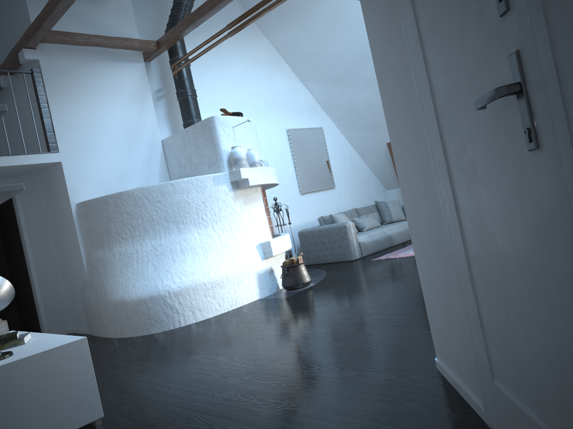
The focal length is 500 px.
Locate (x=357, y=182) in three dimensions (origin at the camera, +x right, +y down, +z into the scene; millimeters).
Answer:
(1456, -645, 10126)

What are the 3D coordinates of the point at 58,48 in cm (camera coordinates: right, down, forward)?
(-280, -204, 608)

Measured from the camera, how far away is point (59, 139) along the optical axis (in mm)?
5928

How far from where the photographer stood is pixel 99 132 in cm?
629

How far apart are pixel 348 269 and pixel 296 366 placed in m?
3.83

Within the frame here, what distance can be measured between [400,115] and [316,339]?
77.5 inches

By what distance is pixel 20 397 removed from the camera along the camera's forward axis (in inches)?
101

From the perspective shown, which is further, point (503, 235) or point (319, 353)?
point (319, 353)

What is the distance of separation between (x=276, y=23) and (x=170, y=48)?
237 cm

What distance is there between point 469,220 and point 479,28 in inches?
24.9

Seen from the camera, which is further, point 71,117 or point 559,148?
point 71,117

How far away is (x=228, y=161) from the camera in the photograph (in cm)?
613

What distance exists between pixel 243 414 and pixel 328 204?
7.05 m

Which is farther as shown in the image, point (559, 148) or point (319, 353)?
point (319, 353)

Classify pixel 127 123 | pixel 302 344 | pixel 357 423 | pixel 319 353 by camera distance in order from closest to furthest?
pixel 357 423, pixel 319 353, pixel 302 344, pixel 127 123

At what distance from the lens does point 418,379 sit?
2500mm

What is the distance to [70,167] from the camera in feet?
19.6

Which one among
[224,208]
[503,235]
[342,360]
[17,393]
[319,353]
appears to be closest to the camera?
[503,235]

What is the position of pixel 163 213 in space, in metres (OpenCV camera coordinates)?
(-1.41, -0.02, 5.68)

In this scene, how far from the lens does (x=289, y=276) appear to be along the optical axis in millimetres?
6109

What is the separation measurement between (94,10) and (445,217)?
20.2 feet

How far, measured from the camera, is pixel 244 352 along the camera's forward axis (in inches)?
147

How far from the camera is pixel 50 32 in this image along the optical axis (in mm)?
5754
